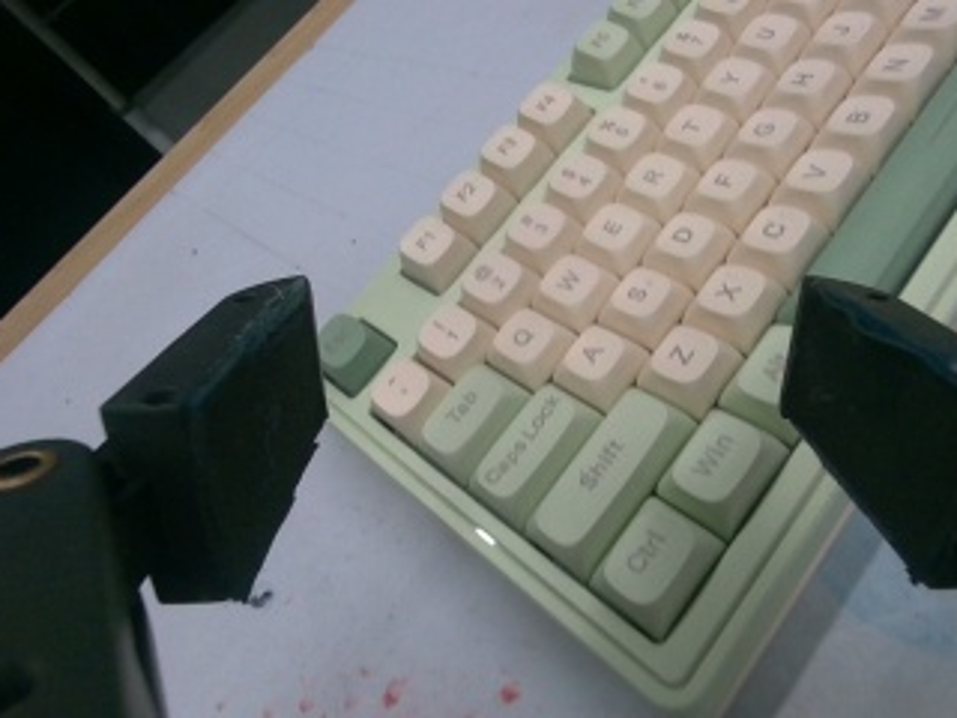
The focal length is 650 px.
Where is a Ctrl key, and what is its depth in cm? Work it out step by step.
Pixel: (662, 554)
Opposite edges: (625, 612), (686, 520)
Size in the image = √((686 - 625)² + (612 - 520)²) = 110 px
Physical size ≈ 2.1 cm
Distance = focal length × physical size / size in the image = 650 × 2.1 / 110 = 12.4 cm
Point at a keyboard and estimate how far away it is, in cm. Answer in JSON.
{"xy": [761, 142], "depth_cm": 16.5}
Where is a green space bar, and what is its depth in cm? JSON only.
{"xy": [883, 237], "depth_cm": 14.0}
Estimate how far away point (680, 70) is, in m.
0.19
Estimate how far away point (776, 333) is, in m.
0.14
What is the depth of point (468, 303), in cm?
17.6
